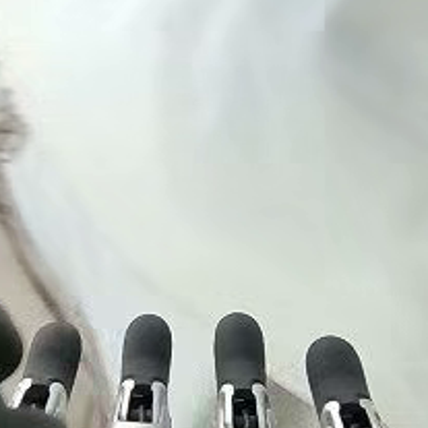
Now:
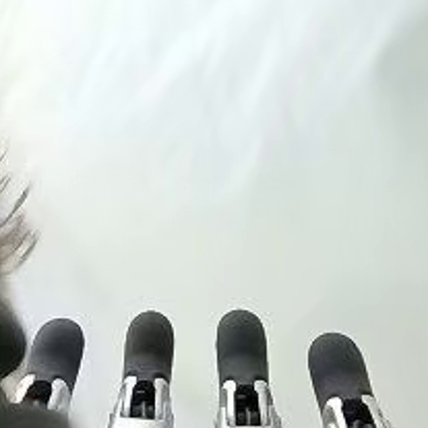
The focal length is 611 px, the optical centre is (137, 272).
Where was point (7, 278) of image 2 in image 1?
[3, 167]
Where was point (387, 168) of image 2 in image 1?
[335, 135]
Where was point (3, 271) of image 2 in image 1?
out of view
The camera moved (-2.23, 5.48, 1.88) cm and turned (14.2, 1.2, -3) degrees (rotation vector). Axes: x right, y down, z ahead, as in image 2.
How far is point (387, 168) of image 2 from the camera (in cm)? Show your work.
Same point in image 1: (335, 135)
Lens distortion: small
With the camera's turn undone = (335, 135) rotated by (-14.2, -1.2, 3) degrees = (320, 299)
Disparity in y = 299 - 168 = 131 px
Pixels from centre = 299 - 272 = 27 px
Depth = (focal length * move down - pixels from centre * move ahead) / disparity = (611 * 5.48 - 27 * 1.88) / 131 = (3348.28 - 50.76) / 131 = 3297.52 / 131 = 25.2 cm
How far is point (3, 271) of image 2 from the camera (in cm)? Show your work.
Same point in image 1: out of view, so can't triangulate
Depth ~ 87.6 cm
